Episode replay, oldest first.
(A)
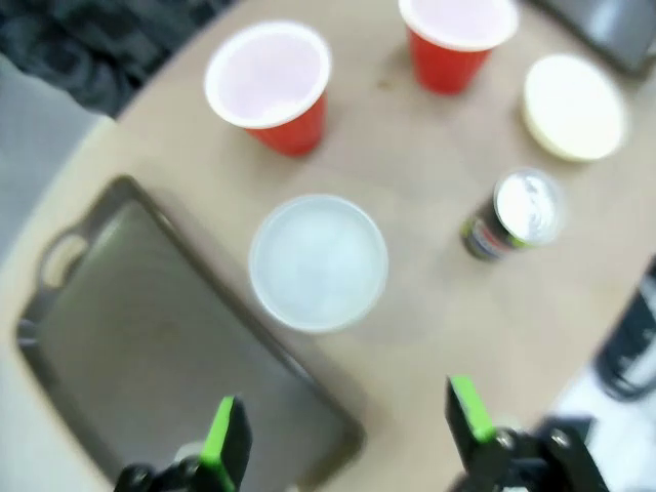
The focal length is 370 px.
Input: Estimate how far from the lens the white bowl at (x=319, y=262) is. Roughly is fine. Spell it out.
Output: thirty-five centimetres
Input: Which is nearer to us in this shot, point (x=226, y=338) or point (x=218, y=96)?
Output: point (x=218, y=96)
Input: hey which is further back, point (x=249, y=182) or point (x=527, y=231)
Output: point (x=249, y=182)
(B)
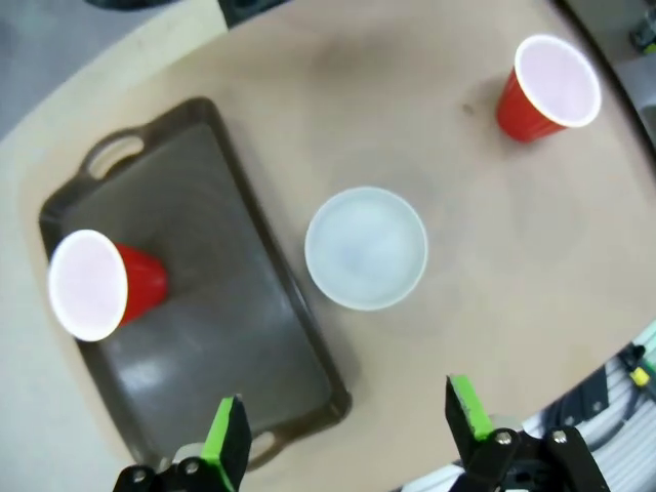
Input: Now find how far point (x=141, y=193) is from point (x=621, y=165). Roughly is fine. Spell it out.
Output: sixty-one centimetres
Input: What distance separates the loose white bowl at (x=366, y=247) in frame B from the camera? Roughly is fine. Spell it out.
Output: thirty-eight centimetres
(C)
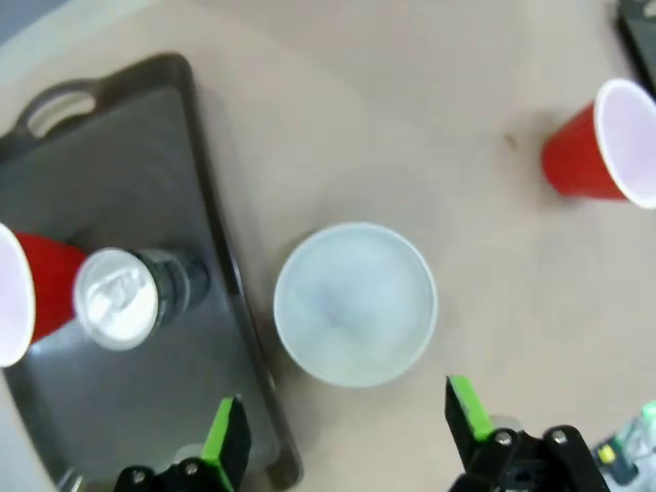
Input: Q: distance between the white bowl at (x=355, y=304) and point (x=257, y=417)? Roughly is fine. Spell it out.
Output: thirteen centimetres
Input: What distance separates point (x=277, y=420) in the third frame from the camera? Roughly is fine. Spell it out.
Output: twenty-eight centimetres
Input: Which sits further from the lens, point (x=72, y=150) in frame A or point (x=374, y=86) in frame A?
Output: point (x=72, y=150) in frame A
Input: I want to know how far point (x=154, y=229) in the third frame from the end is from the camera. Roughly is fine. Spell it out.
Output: thirty-seven centimetres
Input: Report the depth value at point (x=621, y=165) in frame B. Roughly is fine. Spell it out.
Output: thirty-seven centimetres
